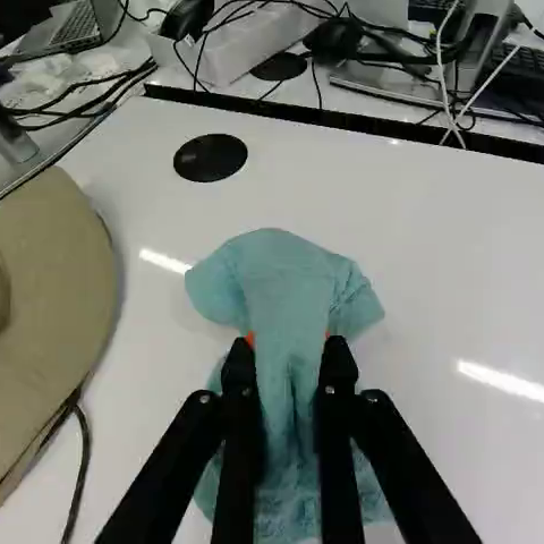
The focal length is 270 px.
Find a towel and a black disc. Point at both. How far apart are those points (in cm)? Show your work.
Towel: pixel (292, 285), depth ≈ 15.0 cm
Black disc: pixel (210, 156), depth ≈ 31.4 cm
Difference in the image plane ≈ 17.3 cm
Depth difference = 31.4 - 15.0 = 16.4 cm
Distance = √(difference in the image plane² + depth difference²) = √(17.3² + 16.4²) = 23.8 cm
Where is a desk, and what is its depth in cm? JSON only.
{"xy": [457, 273], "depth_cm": 22.7}
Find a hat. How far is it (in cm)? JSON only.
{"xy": [27, 341], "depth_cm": 19.1}
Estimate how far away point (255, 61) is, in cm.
39.4
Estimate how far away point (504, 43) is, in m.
0.37
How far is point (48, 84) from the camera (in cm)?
51.1
